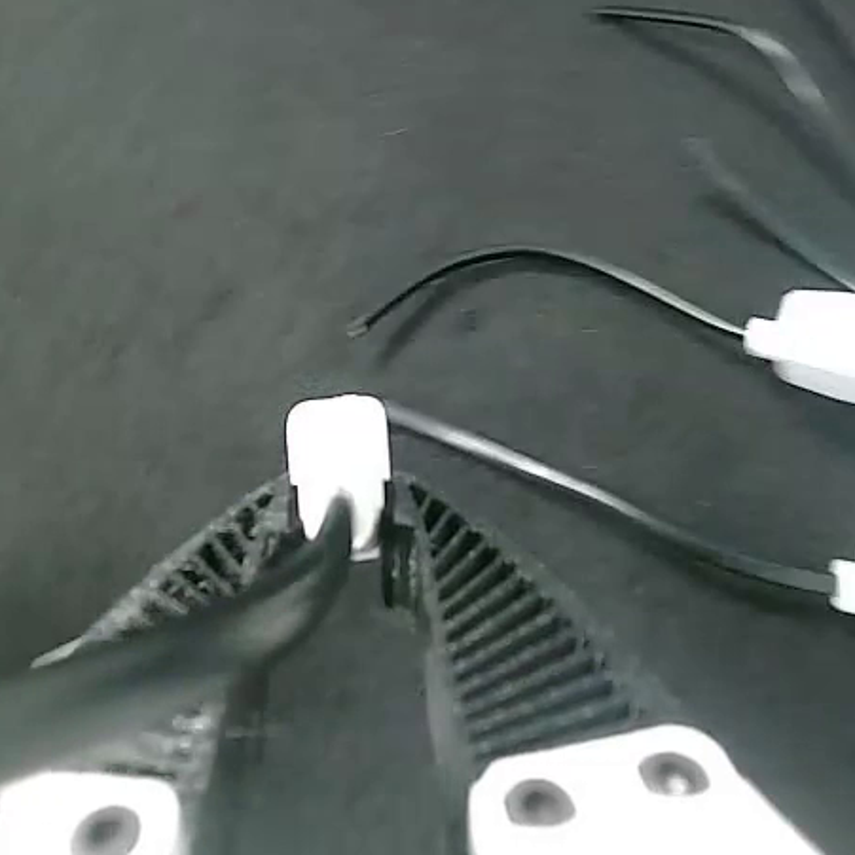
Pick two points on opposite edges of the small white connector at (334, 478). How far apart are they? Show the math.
True size ≈ 1.6 cm
Endpoints: (291, 482), (389, 475)
Size in the image = sqrt((389 - 291)^2 + (482 - 475)^2) = 98 px
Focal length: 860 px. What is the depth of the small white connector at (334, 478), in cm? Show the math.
Depth = focal length * true size / size in the image = 860 * 1.6 / 98 = 14.0 cm
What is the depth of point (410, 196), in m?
0.283
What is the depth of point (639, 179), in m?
0.271
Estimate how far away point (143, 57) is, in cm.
33.0
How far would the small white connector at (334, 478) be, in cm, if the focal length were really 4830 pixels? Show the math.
Depth = focal length * true size / size in the image = 4830 * 1.6 / 98 = 78.9 cm
